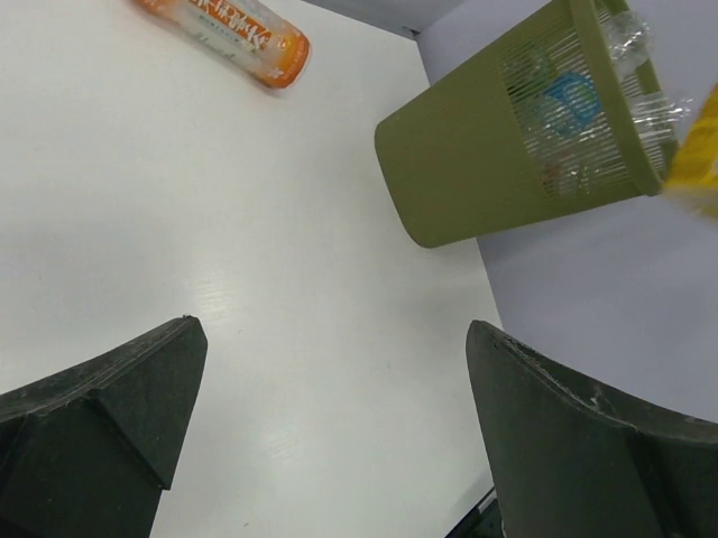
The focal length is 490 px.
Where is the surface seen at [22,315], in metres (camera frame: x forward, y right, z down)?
(0.325, -0.230, 0.032)

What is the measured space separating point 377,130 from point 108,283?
42.6 centimetres

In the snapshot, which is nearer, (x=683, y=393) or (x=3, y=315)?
(x=3, y=315)

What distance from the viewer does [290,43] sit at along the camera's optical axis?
49.9 cm

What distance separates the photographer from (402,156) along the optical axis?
64.1cm

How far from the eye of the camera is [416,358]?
623 mm

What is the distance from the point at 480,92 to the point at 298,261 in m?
0.277

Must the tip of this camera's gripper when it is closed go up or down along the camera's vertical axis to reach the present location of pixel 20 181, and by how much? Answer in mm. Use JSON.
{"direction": "up", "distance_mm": 82}

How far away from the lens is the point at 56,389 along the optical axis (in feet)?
0.285

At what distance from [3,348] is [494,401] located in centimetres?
33.1

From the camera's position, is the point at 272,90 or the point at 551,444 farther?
the point at 272,90

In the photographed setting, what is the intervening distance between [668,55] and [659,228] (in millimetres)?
241

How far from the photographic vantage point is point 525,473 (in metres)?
0.097

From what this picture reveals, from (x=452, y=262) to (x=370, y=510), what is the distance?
37.6 centimetres

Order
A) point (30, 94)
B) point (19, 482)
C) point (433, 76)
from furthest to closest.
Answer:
1. point (433, 76)
2. point (30, 94)
3. point (19, 482)

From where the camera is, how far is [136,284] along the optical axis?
15.25 inches

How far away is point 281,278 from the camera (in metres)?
0.496

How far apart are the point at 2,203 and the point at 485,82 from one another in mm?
470

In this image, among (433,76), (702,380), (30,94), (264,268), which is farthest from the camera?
(433,76)

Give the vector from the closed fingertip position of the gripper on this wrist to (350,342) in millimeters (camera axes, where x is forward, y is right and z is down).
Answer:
(396, -2, 64)

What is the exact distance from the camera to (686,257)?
2.243ft

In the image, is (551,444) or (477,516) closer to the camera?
(551,444)

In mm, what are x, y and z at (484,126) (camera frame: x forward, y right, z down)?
(552, 140, -161)

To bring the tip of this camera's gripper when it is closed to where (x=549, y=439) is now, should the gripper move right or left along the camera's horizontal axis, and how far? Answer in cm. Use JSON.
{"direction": "right", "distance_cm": 4.2}

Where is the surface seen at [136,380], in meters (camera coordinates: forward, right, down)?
(0.102, -0.048, 0.024)

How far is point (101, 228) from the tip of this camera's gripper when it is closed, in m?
0.305

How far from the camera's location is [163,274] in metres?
0.406
